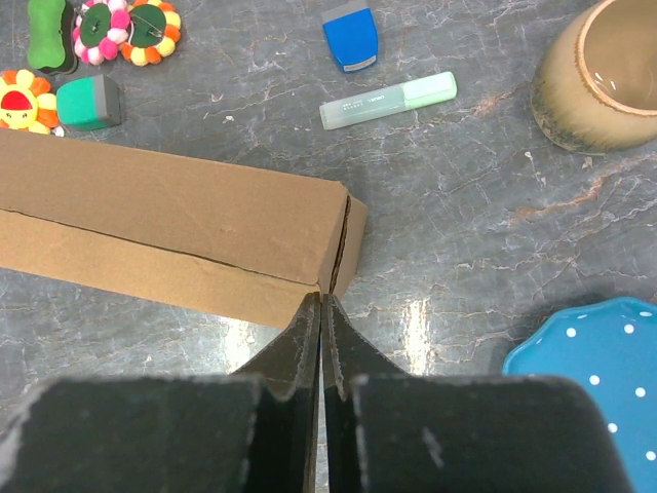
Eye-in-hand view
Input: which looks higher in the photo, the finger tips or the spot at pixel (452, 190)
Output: In the photo, the spot at pixel (452, 190) appears higher than the finger tips.
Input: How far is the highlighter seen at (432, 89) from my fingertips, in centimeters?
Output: The gap from the gripper tips to the highlighter seen at (432, 89) is around 25.7cm.
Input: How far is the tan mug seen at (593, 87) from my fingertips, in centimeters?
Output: The gap from the gripper tips to the tan mug seen at (593, 87) is around 23.2cm.
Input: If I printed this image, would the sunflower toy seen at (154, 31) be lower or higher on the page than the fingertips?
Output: The sunflower toy seen at (154, 31) is higher in the image.
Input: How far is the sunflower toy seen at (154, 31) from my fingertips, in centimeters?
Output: The gap from the gripper tips to the sunflower toy seen at (154, 31) is around 34.8cm.
